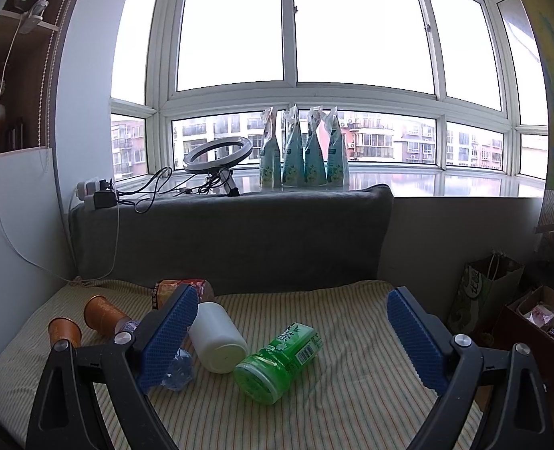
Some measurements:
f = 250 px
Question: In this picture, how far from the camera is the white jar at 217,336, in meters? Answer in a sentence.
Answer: It's roughly 0.292 metres from the lens.

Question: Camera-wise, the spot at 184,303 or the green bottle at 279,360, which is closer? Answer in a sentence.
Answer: The spot at 184,303 is closest.

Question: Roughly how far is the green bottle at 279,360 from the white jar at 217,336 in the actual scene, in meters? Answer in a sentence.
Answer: It's about 0.087 metres.

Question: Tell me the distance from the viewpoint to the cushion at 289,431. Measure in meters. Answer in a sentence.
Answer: I'd estimate 0.206 metres.

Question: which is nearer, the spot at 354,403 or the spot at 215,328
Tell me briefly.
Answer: The spot at 354,403, I think.

